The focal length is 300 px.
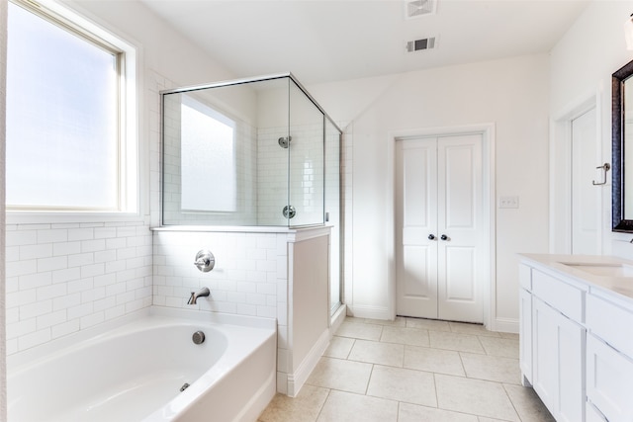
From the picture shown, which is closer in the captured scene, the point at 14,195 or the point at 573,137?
the point at 14,195

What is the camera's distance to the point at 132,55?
1.99 m

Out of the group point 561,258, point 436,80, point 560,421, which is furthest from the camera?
point 436,80

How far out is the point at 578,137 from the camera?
244 cm

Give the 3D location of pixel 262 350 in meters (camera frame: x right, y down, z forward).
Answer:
(-0.31, 0.81, 1.71)

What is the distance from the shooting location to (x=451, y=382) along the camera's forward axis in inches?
77.4

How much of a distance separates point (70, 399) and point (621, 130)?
3342mm

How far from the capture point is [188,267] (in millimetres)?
2045

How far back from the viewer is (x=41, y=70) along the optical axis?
5.13 feet

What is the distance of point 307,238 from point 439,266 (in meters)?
1.74

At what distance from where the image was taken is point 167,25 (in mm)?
2281

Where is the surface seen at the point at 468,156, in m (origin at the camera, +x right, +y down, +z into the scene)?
(1.55, -0.55, 3.02)

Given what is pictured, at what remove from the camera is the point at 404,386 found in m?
1.92

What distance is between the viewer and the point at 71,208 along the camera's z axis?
1700mm

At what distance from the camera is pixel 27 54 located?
1.51 meters

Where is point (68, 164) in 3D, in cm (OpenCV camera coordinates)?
(-142, -27, 170)

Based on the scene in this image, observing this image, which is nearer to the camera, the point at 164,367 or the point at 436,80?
the point at 164,367

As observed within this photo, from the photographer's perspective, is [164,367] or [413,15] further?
[413,15]

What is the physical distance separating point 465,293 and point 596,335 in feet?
6.60

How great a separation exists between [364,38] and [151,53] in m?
1.67

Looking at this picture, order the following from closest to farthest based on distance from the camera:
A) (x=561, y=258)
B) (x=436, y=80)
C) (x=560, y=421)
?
1. (x=560, y=421)
2. (x=561, y=258)
3. (x=436, y=80)

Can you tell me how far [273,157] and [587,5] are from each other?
98.2 inches

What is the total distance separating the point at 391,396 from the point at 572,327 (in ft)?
3.45
